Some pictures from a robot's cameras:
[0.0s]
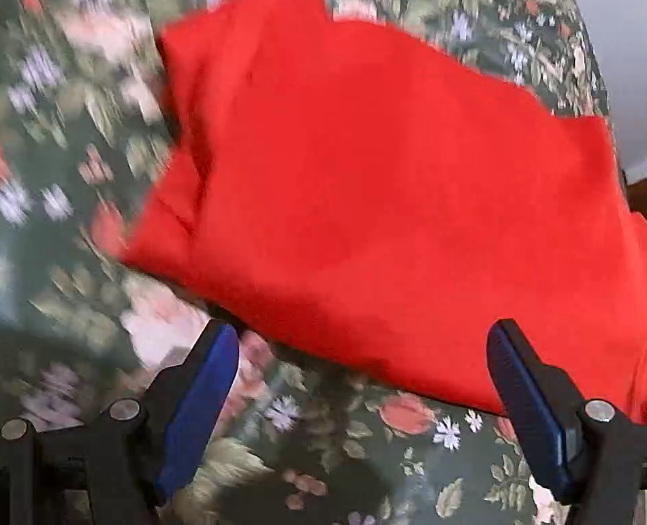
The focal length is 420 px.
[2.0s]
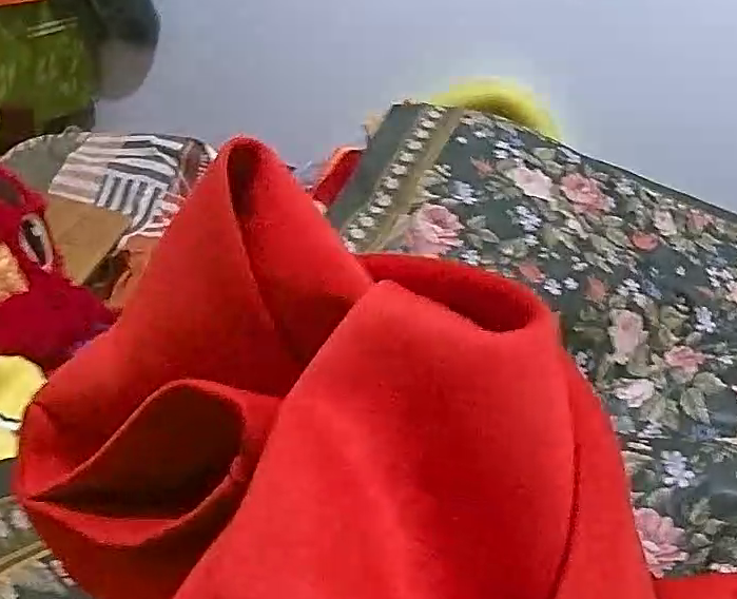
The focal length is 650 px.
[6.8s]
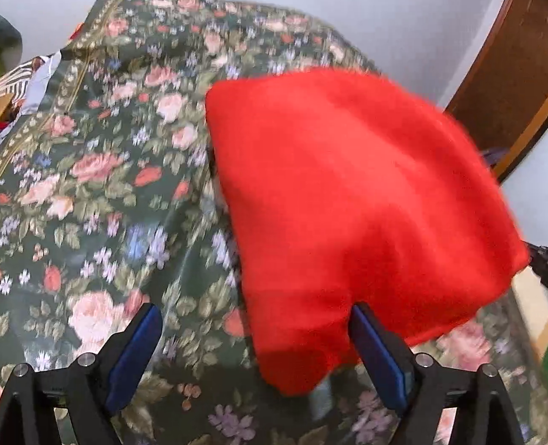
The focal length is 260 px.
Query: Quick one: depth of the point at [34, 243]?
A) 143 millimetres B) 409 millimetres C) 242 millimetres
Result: A) 143 millimetres
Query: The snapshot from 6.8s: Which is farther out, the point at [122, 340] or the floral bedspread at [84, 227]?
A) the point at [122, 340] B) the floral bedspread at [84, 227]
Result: B) the floral bedspread at [84, 227]
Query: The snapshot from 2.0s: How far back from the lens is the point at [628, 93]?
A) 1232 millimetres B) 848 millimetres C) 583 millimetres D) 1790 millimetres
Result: A) 1232 millimetres
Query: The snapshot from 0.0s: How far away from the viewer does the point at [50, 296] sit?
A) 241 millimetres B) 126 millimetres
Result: B) 126 millimetres
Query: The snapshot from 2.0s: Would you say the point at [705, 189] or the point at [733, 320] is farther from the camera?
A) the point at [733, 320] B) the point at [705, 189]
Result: B) the point at [705, 189]
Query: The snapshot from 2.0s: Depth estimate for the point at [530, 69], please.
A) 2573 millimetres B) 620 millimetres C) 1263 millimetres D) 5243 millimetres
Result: C) 1263 millimetres
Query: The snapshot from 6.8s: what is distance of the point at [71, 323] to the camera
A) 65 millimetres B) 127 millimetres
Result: B) 127 millimetres
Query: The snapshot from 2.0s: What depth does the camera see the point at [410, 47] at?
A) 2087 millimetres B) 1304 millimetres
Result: B) 1304 millimetres
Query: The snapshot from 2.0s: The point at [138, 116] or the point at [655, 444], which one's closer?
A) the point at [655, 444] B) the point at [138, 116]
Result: A) the point at [655, 444]
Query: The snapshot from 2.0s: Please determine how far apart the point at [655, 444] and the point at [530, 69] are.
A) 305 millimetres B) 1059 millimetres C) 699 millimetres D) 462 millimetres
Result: B) 1059 millimetres
